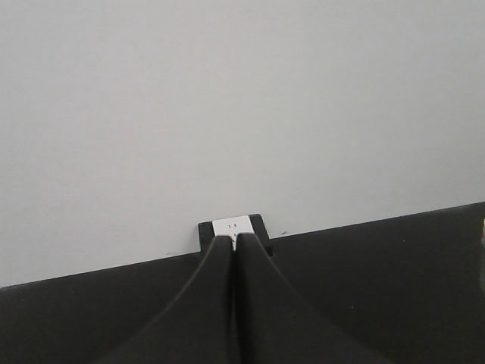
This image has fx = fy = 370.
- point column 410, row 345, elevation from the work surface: 0.0 centimeters
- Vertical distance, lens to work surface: 36.7 centimeters
